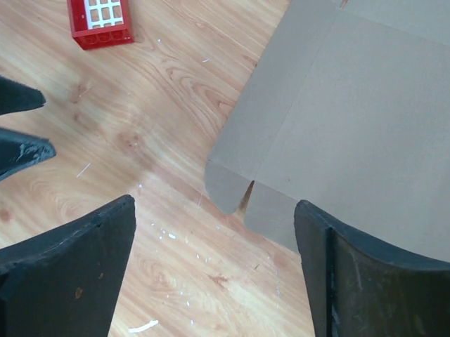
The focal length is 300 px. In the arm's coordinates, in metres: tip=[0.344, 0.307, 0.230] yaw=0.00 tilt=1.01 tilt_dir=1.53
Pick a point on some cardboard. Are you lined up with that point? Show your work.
Cardboard: at (375, 129)
Spot straight below the gripper: (214, 206)
Offset right in the picture ≈ 0.194 m
Offset up in the picture ≈ 0.090 m
Picture right, in the arm's axes = (cos(yaw), sin(yaw)) = (cos(0.00), sin(0.00)) = (1.000, 0.000)
Picture up, in the arm's axes = (-sin(yaw), cos(yaw)) = (0.000, 1.000)
Move = offset right * picture right + offset up * picture up = 0.194 * (1.000, 0.000) + 0.090 * (0.000, 1.000) = (0.194, 0.090) m
New position = tip + move = (0.344, 0.307) + (0.194, 0.090) = (0.538, 0.397) m
Distance to move = sqrt(0.194^2 + 0.090^2) = 0.214 m
Lined up (within 0.02 m)? 0.214 >= 0.02, so no
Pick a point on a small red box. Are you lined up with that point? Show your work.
Small red box: at (99, 17)
Spot straight below the gripper: (214, 206)
Offset right in the picture ≈ -0.145 m
Offset up in the picture ≈ 0.238 m
Picture right, in the arm's axes = (cos(yaw), sin(yaw)) = (cos(0.00), sin(0.00)) = (1.000, 0.000)
Picture up, in the arm's axes = (-sin(yaw), cos(yaw)) = (0.000, 1.000)
Move = offset right * picture right + offset up * picture up = -0.145 * (1.000, 0.000) + 0.238 * (0.000, 1.000) = (-0.145, 0.238) m
New position = tip + move = (0.344, 0.307) + (-0.145, 0.238) = (0.199, 0.545) m
Distance to move = sqrt((-0.145)^2 + 0.238^2) = 0.279 m
Lined up (within 0.02 m)? 0.279 >= 0.02, so no
